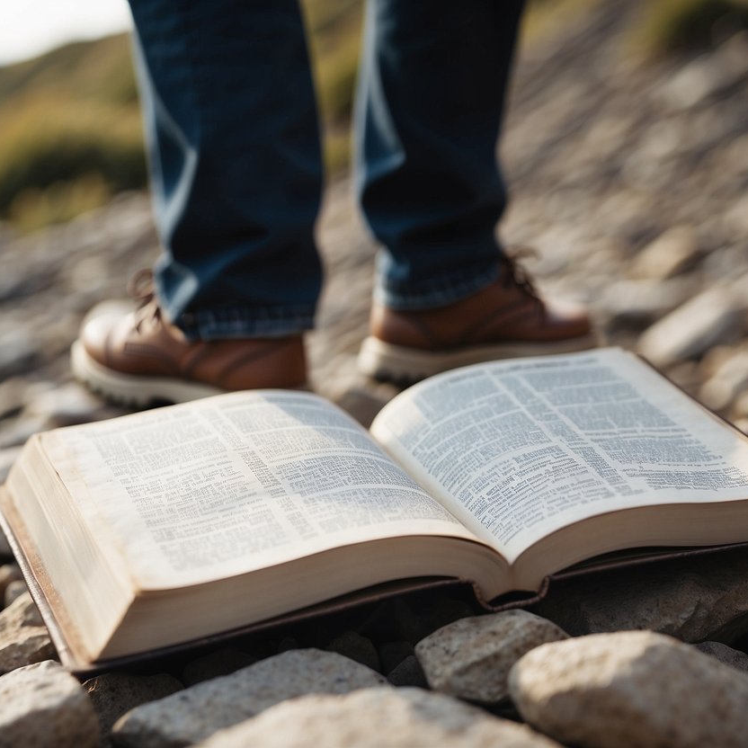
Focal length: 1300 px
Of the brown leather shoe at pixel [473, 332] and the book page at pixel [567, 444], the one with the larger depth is the brown leather shoe.
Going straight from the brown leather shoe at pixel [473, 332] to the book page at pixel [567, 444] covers 23.9 centimetres.
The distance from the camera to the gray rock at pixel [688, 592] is 52.5 centimetres.
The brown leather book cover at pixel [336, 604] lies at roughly 48.5 centimetres from the camera.
